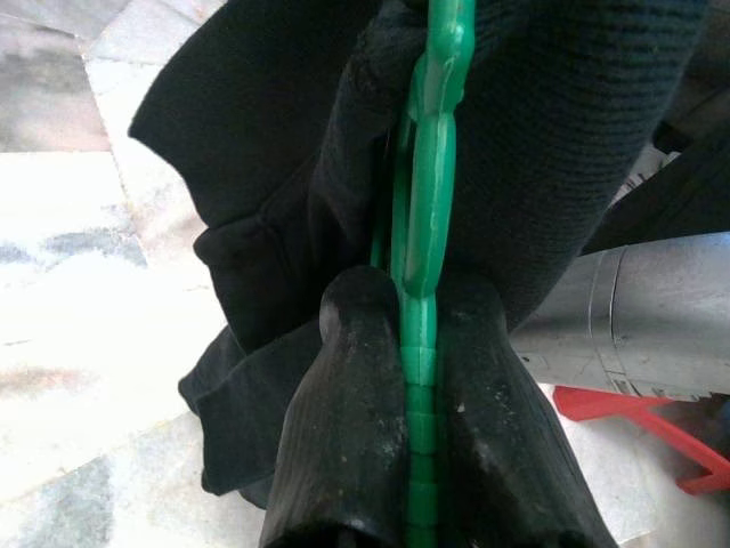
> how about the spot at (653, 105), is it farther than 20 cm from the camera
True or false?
False
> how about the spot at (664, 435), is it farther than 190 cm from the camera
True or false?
False
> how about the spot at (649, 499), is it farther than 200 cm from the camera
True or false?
False
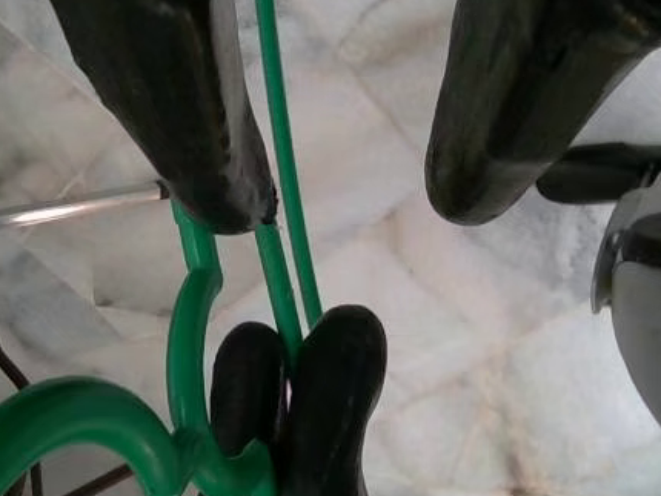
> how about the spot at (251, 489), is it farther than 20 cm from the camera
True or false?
False
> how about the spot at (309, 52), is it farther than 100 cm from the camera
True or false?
False
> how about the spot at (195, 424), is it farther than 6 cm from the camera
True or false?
True
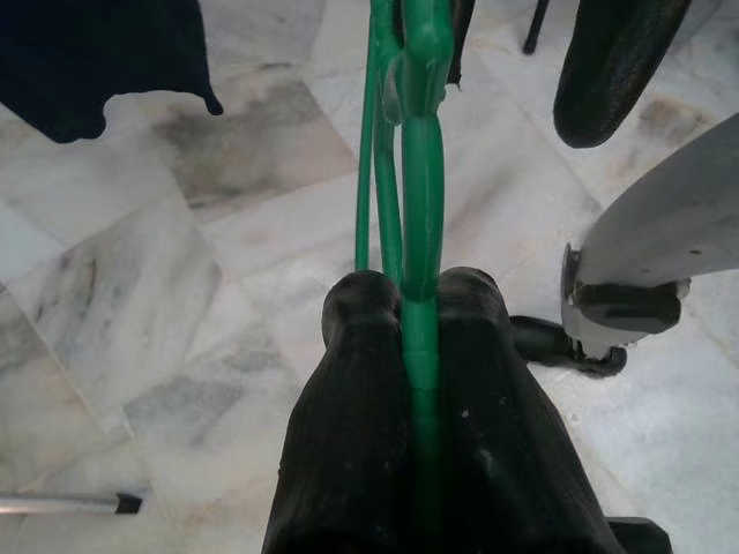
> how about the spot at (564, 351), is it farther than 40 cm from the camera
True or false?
True
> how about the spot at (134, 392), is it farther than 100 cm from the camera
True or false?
False
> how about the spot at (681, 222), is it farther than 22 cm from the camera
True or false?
True
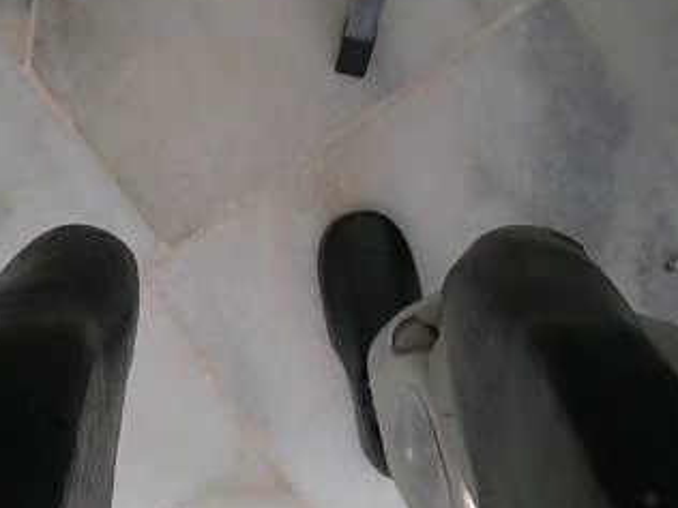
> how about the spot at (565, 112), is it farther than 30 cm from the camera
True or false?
True
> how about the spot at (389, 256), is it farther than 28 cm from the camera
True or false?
True
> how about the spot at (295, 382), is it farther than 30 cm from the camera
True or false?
True
